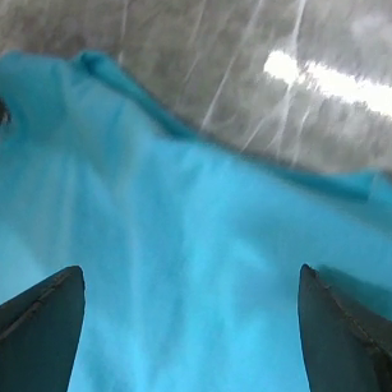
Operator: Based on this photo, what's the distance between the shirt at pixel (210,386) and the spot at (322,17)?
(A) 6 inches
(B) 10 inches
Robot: A
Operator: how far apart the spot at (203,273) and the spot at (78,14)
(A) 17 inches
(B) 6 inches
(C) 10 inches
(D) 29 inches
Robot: B
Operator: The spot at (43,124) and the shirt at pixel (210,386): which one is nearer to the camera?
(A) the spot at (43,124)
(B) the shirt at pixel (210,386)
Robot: B
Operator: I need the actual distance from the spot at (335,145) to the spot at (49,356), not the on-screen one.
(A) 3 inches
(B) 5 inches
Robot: B
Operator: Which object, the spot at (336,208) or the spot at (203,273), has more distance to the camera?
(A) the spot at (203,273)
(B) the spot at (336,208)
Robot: A
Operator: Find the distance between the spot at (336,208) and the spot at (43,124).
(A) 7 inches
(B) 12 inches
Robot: A
